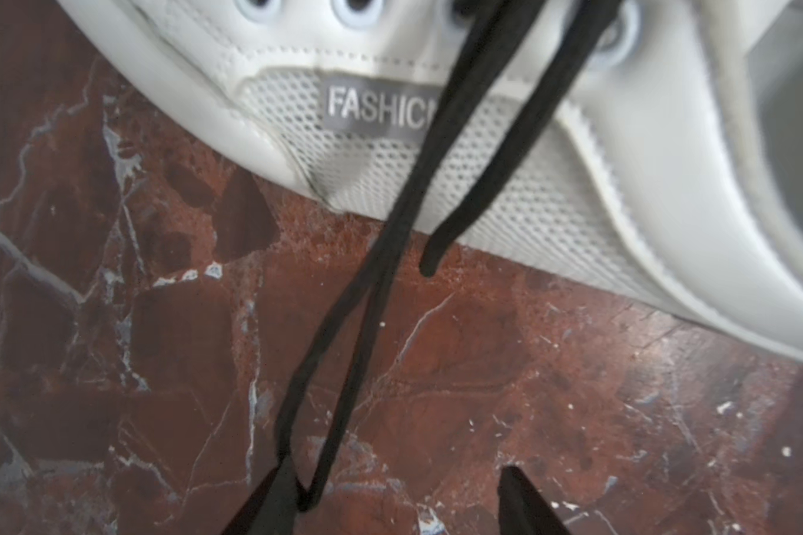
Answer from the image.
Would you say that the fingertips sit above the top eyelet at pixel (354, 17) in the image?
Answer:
No.
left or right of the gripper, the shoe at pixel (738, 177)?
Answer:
Right.
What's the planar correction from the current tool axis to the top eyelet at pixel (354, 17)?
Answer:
0.3 in left, 3.6 in up.
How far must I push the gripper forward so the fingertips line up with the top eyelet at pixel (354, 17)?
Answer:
Around 0.7 in.
